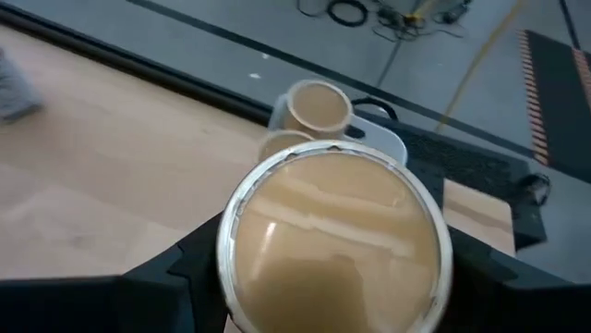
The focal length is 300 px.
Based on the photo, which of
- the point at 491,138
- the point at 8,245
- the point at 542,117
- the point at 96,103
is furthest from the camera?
the point at 542,117

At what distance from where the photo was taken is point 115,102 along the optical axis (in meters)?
0.36

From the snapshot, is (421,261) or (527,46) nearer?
(421,261)

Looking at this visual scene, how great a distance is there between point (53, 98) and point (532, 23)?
138.03 inches

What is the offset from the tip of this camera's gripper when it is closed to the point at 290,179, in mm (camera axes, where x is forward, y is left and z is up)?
(-31, 12, 16)

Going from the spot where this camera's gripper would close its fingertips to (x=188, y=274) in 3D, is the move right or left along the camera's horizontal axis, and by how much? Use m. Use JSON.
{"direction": "left", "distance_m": 0.033}

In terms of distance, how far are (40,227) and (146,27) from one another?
5.731 ft

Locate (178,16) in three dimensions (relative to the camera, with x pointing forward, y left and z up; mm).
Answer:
(1776, 709, 911)

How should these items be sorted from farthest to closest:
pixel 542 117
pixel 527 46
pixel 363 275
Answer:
pixel 527 46 > pixel 542 117 > pixel 363 275

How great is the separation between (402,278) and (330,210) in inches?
0.89

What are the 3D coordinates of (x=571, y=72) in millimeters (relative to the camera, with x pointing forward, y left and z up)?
(2309, -2136, 746)

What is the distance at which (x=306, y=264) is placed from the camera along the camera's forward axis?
69mm

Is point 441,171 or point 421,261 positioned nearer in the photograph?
point 421,261

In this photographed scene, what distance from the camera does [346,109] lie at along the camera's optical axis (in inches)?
10.34

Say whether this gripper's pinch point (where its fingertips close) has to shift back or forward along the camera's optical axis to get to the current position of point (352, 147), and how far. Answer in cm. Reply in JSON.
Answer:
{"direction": "back", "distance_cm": 2.7}

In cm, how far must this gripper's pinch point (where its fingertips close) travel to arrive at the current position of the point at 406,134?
76.5

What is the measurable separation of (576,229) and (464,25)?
1.70 metres

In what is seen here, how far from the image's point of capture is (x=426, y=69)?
1.97 m

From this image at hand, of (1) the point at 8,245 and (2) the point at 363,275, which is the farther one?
(1) the point at 8,245

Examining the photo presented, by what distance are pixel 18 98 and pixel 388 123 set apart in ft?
2.45

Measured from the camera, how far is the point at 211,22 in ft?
5.88

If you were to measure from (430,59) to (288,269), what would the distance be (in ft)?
7.55

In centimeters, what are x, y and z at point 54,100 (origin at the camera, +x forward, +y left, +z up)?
(34.1, 27.9, 7.9)

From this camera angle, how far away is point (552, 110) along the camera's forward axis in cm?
200.5

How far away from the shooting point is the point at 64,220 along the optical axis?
0.28 m

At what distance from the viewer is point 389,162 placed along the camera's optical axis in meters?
0.08

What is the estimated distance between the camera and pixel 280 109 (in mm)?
298
